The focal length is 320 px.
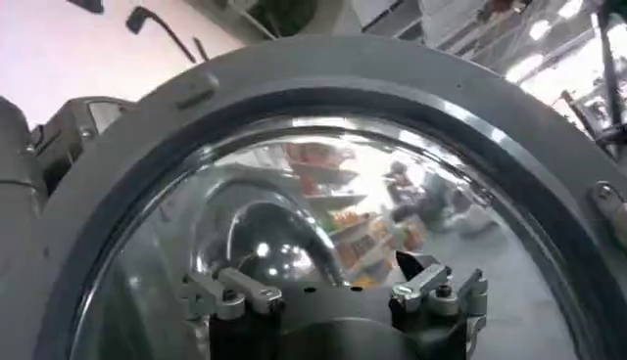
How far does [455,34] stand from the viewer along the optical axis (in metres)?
4.05

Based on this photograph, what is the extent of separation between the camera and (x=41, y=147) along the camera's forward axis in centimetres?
51.0

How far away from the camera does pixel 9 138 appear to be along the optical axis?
1.306 ft

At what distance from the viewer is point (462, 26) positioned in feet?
12.91

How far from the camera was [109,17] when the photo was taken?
1.88 metres

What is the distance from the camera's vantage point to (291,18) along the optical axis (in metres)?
4.24

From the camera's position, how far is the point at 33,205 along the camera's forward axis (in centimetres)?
38.3

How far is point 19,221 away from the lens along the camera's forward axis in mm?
363

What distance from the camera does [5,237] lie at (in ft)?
1.13
